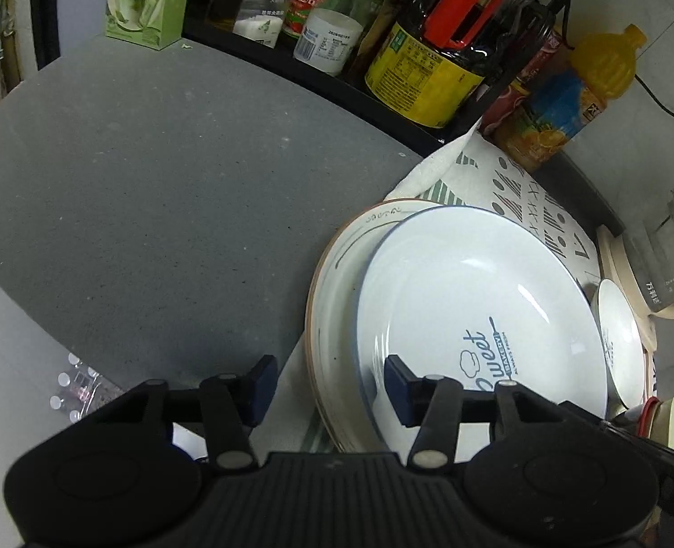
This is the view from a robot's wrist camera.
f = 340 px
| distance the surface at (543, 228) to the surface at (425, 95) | 223 millimeters |
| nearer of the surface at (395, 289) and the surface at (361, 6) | the surface at (395, 289) |
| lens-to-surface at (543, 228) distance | 354 millimeters |
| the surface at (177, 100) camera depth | 230 millimeters |
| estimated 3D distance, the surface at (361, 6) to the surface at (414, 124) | 130 millimeters |
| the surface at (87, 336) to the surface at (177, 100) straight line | 200 millimeters |
